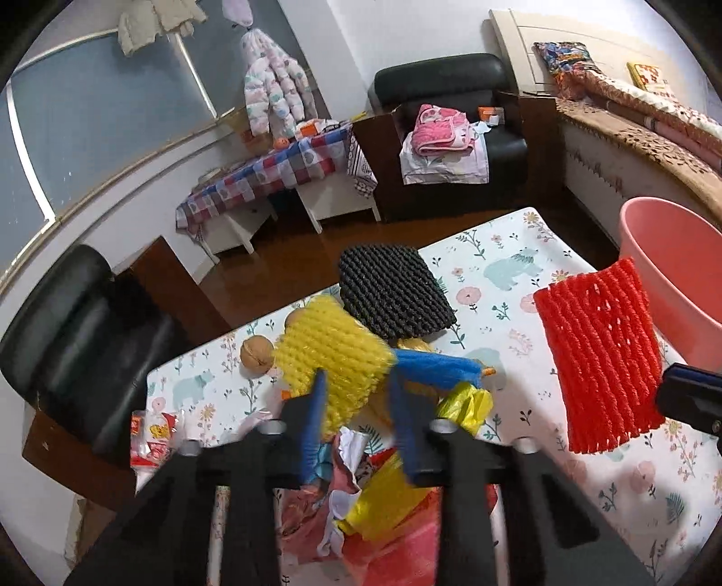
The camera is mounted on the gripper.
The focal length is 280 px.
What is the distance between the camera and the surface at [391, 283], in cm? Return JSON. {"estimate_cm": 21.2}
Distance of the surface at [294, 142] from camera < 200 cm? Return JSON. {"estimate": true}
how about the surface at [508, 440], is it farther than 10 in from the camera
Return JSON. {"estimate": false}
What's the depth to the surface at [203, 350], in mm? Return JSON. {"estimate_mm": 279}
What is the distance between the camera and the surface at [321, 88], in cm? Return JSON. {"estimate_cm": 136.8}
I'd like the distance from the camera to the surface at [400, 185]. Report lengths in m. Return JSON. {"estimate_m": 1.175}
